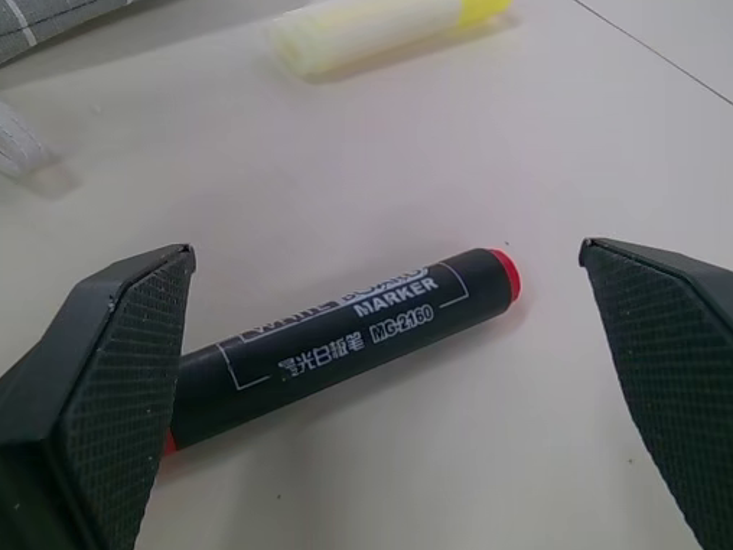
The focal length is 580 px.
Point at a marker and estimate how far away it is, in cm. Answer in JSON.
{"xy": [341, 337], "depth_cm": 13.1}
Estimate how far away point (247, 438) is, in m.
0.13
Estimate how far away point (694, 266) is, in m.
0.08
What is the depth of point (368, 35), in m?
0.21
